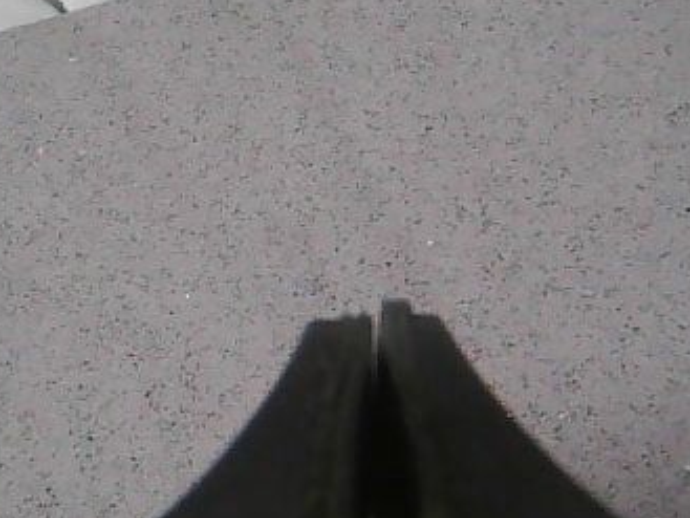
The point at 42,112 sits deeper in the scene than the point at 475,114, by 0.116 m.
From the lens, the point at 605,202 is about 0.479 m away.
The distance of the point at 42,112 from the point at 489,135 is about 0.292 m.
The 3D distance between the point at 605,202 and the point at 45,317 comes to 0.304 m.
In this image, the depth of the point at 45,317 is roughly 0.571 m.
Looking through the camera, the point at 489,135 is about 0.517 m away.
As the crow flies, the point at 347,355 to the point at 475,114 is 0.433 m.
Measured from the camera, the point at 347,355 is 0.107 m away.
